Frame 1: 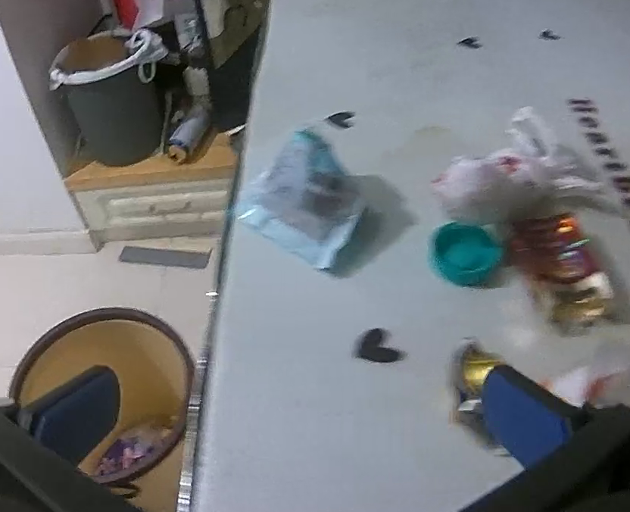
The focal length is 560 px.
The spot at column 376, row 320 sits 15.0 in from the camera.
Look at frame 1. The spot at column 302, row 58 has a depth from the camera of 24.5 in.
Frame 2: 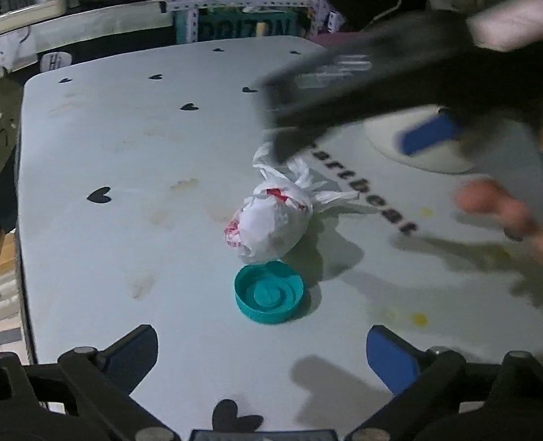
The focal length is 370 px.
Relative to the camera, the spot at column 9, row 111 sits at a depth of 28.9 in.
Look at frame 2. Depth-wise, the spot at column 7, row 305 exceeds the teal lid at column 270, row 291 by 26.2 in.
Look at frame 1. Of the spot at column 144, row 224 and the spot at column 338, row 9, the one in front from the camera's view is the spot at column 338, row 9.
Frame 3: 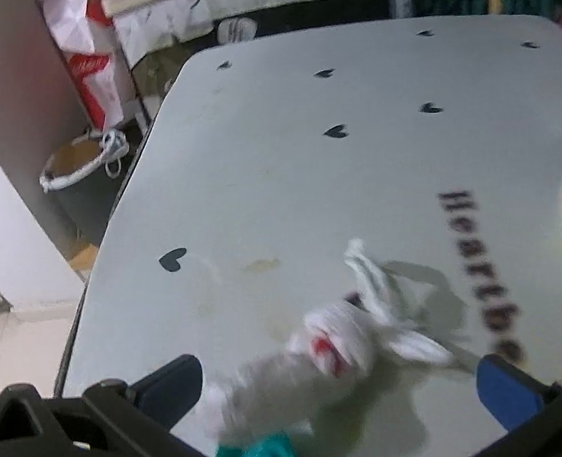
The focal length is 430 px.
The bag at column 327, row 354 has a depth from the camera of 9.4 in.
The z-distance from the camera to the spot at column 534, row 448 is 2.2 in.
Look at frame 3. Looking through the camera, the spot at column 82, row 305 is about 14.4 in away.
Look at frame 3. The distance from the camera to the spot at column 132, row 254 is 15.7 in.
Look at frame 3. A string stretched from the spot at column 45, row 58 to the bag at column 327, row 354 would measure 52.9 in.
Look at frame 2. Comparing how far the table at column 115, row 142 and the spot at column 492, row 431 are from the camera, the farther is the table at column 115, row 142.
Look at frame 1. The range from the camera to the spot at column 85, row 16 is 53.7 in.
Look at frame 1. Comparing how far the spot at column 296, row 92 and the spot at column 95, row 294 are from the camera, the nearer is the spot at column 296, row 92.
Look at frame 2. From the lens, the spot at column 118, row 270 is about 10.8 in away.
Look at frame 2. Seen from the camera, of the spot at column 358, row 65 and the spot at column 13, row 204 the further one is the spot at column 13, row 204.
